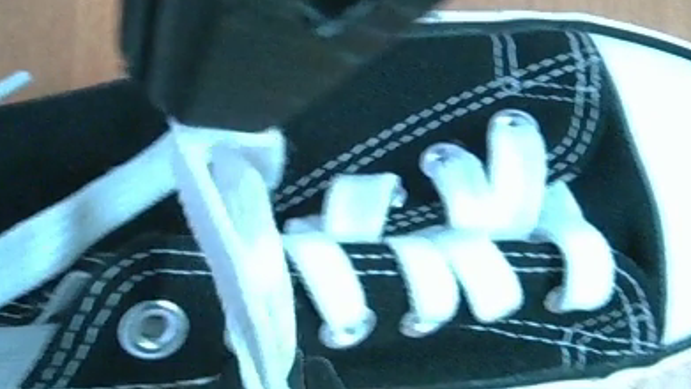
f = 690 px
Looking at the metal eyelet at (154, 327), how wide is it?
Answer:
0.4 inches.
Estimate the camera's range to the metal eyelet at (154, 327).
Answer:
4.2 inches.
I want to know how far the shoe at (9, 269) is from the camera.
Answer:
4.3 inches.
